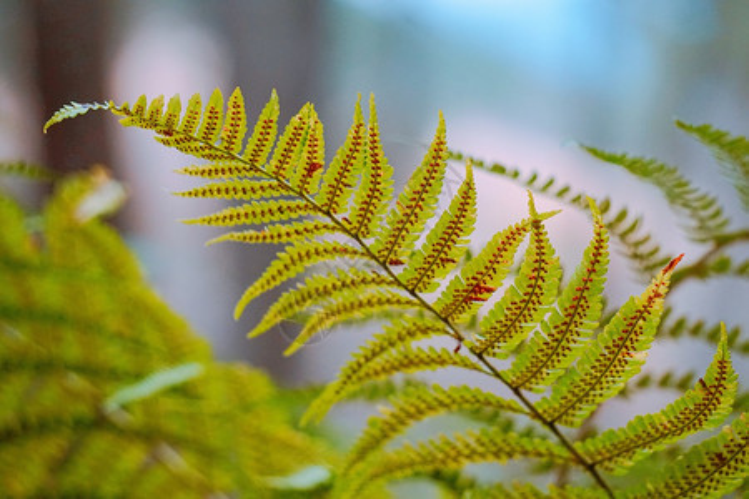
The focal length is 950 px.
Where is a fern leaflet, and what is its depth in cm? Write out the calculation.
Location: (566, 320)
Edges: (530, 388), (600, 212)
Apparent size = √((600 − 530)² + (388 − 212)²) = 189 px
Physical size ≈ 6.0 cm
Depth = focal length × physical size / apparent size = 950 × 6.0 / 189 = 30.2 cm
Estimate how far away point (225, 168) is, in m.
0.31
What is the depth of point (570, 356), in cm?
30.6
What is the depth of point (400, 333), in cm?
32.5
